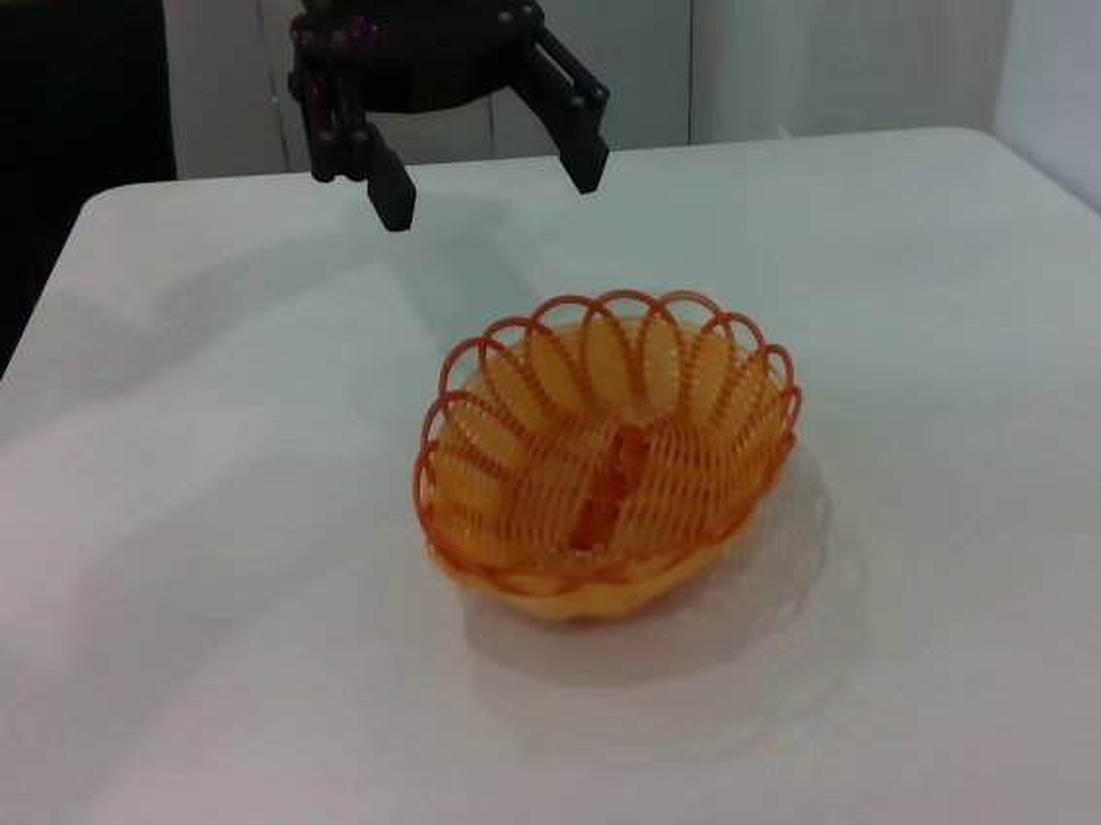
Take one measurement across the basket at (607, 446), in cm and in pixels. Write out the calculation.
Physical span ≈ 13.8 cm
Edges: (419, 456), (786, 456)
Apparent span = 786 − 419 = 367 px
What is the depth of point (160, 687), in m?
0.407
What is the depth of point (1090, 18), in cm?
73.9
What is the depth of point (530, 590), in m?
0.389
